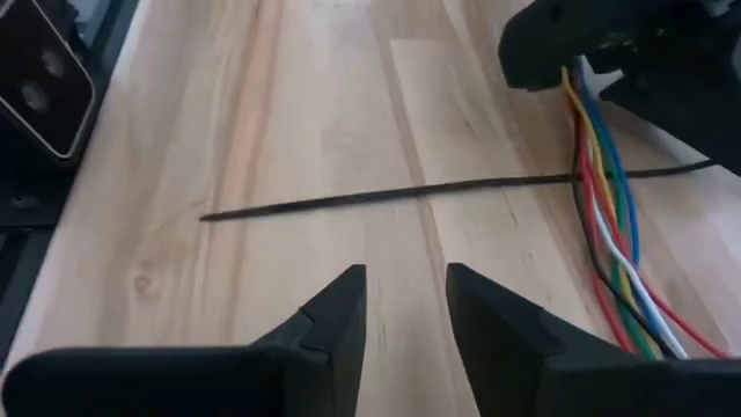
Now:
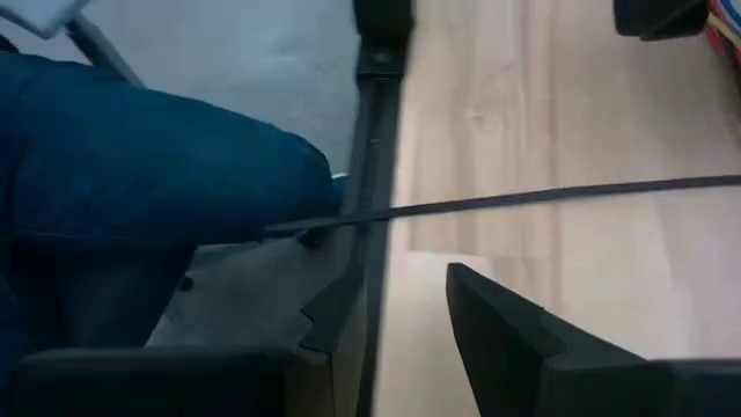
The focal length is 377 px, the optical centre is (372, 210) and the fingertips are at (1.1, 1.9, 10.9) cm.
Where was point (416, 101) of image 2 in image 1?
[64, 252]
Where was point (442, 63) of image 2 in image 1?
[113, 201]
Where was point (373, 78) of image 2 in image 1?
[11, 229]
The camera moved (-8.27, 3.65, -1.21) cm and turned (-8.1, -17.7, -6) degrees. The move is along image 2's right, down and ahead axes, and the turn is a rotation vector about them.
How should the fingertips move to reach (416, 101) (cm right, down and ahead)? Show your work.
Match in image 1: (64, 252)
Lens distortion: small
Corrected for the turn = (64, 252) rotated by (8.1, 17.7, 6) degrees = (223, 174)
Parallax in x = 223 - 416 = -193 px
Pixels from centre = 223 - 372 = -149 px
Depth = (focal length * move right - pixels from centre * move ahead) / parallax = (377 * (-8.27) - (-149) * (-1.21)) / (-193) = (-3117.79 - 180.29) / (-193) = -3298.08 / (-193) = 17.1 cm
Right of the camera = (x - centre x) * depth / focal length = (416 - 372) * 17.1 / 377 = 2.0 cm
Down from the camera = (y - centre y) * depth / focal length = (101 - 210) * 17.1 / 377 = -4.9 cm
Offset = (right, down, depth) - fingertips = (2.0, -4.9, 17.1) - (1.1, 1.9, 10.9) = (0.9, -6.8, 6.2) cm
Between the fingers? no
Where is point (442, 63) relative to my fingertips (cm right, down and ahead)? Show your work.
Match in image 1: (113, 201)
Lens distortion: small
Corrected for the turn = (113, 201) rotated by (8.1, 17.7, 6) degrees = (260, 134)
Parallax in x = 260 - 442 = -182 px
Pixels from centre = 260 - 372 = -112 px
Depth = (focal length * move right - pixels from centre * move ahead) / parallax = (377 * (-8.27) - (-112) * (-1.21)) / (-182) = (-3117.79 - 135.52) / (-182) = -3253.31 / (-182) = 17.9 cm
Right of the camera = (x - centre x) * depth / focal length = (442 - 372) * 17.9 / 377 = 3.3 cm
Down from the camera = (y - centre y) * depth / focal length = (63 - 210) * 17.9 / 377 = -7.0 cm
Offset = (right, down, depth) - fingertips = (3.3, -7.0, 17.9) - (1.1, 1.9, 10.9) = (2.2, -8.9, 7.0) cm
Between the fingers? no
